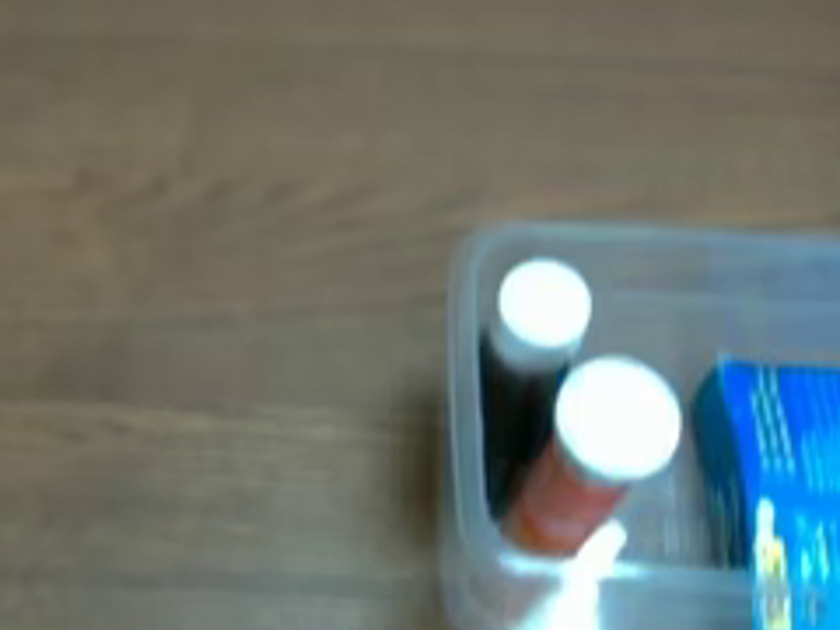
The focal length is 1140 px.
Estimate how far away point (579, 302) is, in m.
0.358
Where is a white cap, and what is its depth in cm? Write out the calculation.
Position in the image: (544, 302)
Edge pixels: (540, 260), (540, 365)
Apparent span = 365 − 260 = 105 px
Actual span ≈ 3.4 cm
Depth = focal length × actual span / apparent span = 1140 × 3.4 / 105 = 36.9 cm
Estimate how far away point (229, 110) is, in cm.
53.5
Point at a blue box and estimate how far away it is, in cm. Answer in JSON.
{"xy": [817, 449], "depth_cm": 43.0}
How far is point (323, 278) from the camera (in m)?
0.496
